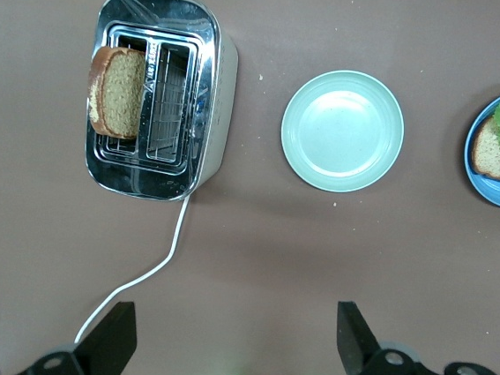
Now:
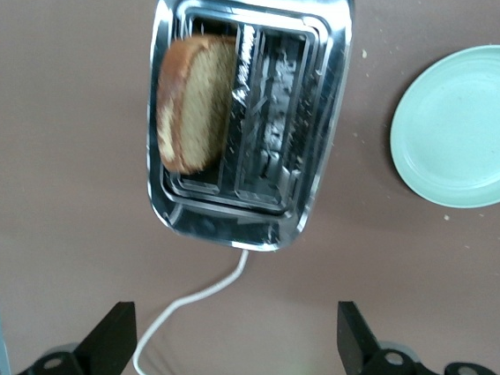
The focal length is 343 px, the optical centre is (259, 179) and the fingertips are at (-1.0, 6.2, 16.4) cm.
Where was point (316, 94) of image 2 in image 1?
[197, 85]
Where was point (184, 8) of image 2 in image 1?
[113, 31]
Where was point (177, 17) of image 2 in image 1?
[109, 36]
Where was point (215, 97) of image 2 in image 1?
[135, 90]
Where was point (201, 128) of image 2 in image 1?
[122, 107]
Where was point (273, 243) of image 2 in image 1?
[175, 195]
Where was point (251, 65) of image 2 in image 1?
[155, 66]
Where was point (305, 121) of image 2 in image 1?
[191, 103]
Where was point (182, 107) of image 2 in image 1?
[104, 85]
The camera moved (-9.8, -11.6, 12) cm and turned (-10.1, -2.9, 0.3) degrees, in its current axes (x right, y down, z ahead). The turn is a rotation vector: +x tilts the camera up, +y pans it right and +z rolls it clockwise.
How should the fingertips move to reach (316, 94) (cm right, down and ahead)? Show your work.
Match in image 1: (197, 85)
Lens distortion: small
Corrected for the turn = (197, 85) rotated by (10.1, 2.9, -0.3) degrees = (211, 17)
Shift in x = 211 - 316 = -105 px
Pixels from centre = 211 - 259 = -48 px
Depth = (focal length · move right - pixels from centre · move ahead) / shift = (343 · (-9.8) - (-48) · 12) / (-105) = (-3361.4 - (-576)) / (-105) = -2785.4 / (-105) = 26.5 cm
Right of the camera = (x - centre x) · depth / focal length = (316 - 259) · 26.5 / 343 = 4.4 cm
Down from the camera = (y - centre y) · depth / focal length = (94 - 179) · 26.5 / 343 = -6.6 cm
Offset = (right, down, depth) - fingertips = (4.4, -6.6, 26.5) - (-1.0, 6.2, 16.4) = (5.4, -12.8, 10.1) cm
Would closing now pinch that exact spot? no
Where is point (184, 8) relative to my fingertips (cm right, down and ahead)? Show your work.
Match in image 1: (113, 31)
Lens distortion: small
Corrected for the turn = (113, 31) rotated by (10.1, 2.9, -0.3) degrees = (119, -42)
Shift in x = 119 - 184 = -65 px
Pixels from centre = 119 - 259 = -140 px
Depth = (focal length · move right - pixels from centre · move ahead) / shift = (343 · (-9.8) - (-140) · 12) / (-65) = (-3361.4 - (-1680)) / (-65) = -1681.4 / (-65) = 25.9 cm
Right of the camera ≈ -5.7 cm
Down from the camera ≈ -13.1 cm
Offset = (right, down, depth) - fingertips = (-5.7, -13.1, 25.9) - (-1.0, 6.2, 16.4) = (-4.7, -19.3, 9.5) cm
Would closing now pinch that exact spot? no
